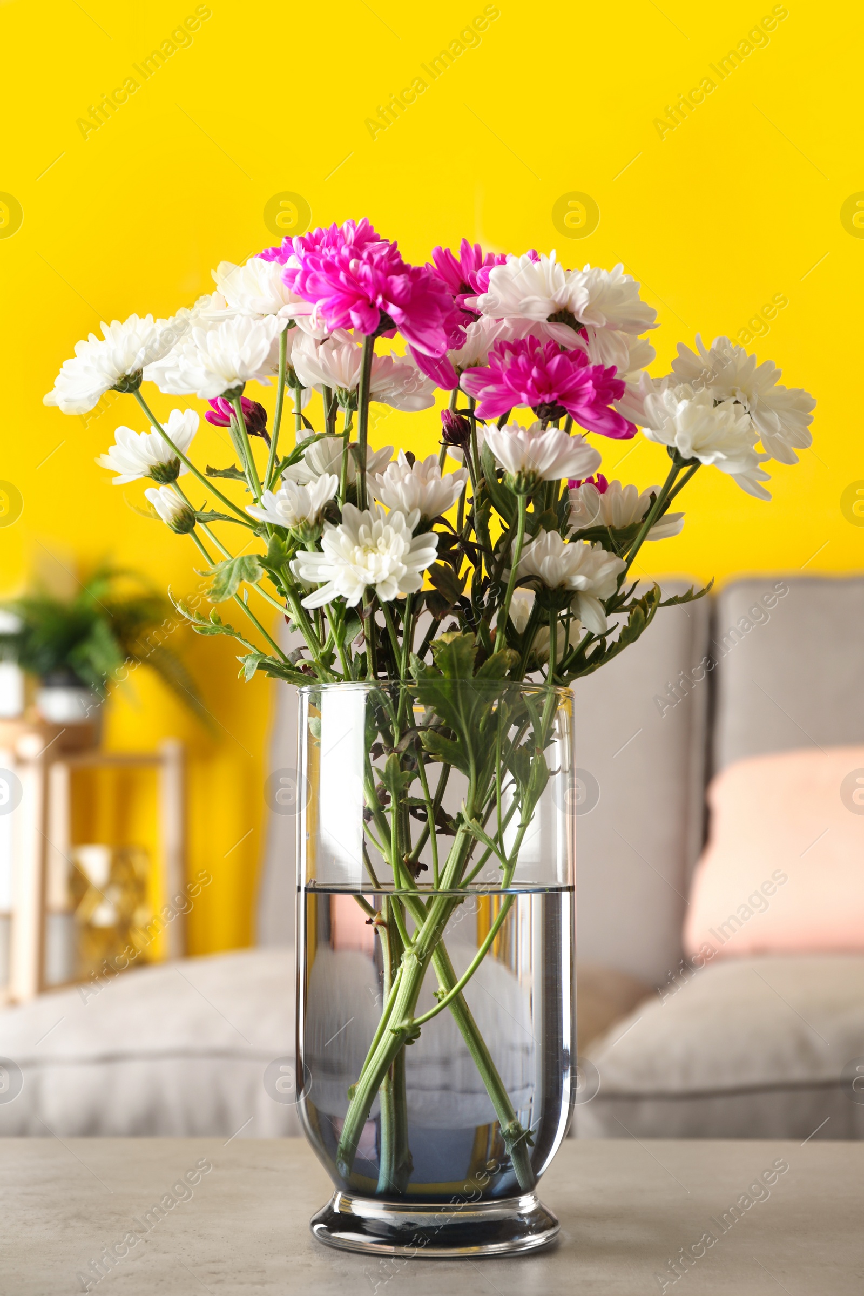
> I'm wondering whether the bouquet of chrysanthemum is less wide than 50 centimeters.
Yes
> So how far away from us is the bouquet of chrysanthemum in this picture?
Around 79.2 centimeters
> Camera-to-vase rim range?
Around 81.5 centimeters
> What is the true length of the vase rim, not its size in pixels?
Around 11.9 centimeters
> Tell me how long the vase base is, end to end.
Around 11.0 centimeters
